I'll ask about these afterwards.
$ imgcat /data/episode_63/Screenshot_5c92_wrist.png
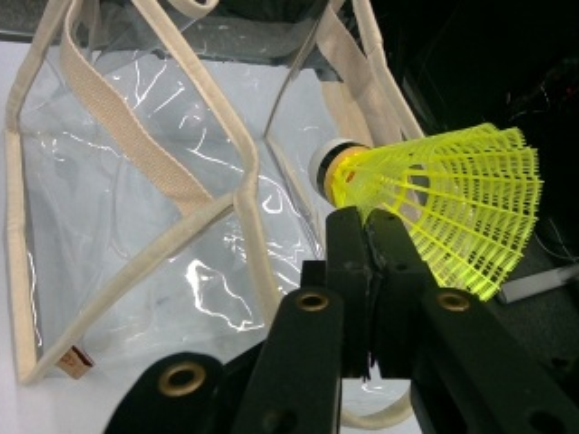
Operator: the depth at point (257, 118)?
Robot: 0.436 m
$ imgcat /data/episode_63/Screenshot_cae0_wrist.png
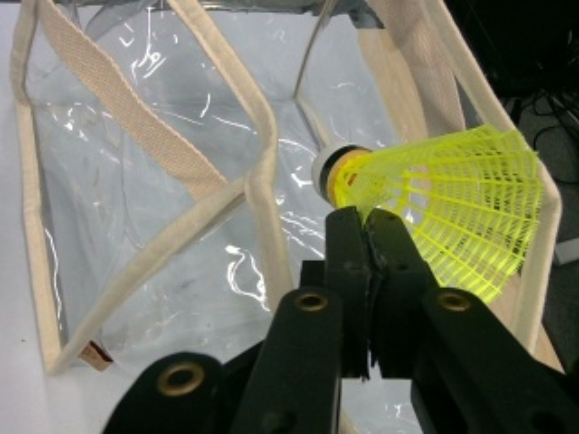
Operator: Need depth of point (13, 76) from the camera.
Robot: 0.285 m
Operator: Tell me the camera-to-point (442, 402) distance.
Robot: 0.065 m
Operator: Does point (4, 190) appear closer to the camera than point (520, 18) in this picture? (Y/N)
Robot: Y
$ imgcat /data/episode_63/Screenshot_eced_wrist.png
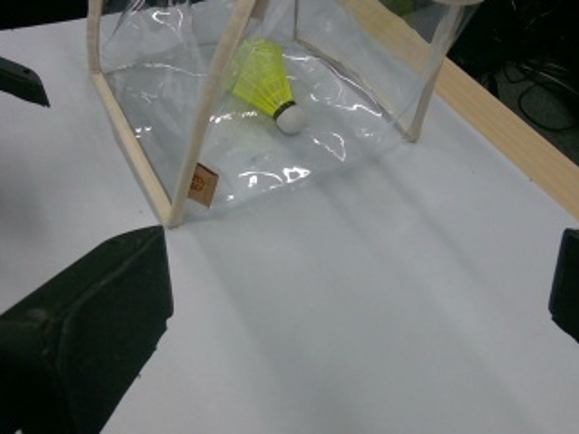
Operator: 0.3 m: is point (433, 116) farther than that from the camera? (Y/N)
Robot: Y
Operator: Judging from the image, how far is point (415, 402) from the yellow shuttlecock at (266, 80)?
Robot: 0.288 m
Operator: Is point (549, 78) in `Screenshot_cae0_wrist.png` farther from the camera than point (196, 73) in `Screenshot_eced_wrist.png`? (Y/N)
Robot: Y
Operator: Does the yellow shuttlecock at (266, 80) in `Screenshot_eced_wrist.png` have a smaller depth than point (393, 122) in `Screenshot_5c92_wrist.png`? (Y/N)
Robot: N
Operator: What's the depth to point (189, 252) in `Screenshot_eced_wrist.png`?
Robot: 0.296 m
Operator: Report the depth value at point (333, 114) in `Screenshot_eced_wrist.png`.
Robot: 0.394 m
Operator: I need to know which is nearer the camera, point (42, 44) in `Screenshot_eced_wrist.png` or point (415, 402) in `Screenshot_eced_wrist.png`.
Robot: Point (415, 402) in `Screenshot_eced_wrist.png`
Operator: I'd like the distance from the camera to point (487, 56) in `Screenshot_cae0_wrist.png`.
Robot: 1.389 m
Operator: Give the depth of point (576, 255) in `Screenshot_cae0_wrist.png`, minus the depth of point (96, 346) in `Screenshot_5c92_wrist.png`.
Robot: 0.897 m
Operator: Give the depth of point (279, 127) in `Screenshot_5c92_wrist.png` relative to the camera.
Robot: 0.440 m
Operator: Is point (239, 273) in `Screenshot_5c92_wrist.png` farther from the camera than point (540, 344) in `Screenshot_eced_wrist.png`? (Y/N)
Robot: Y
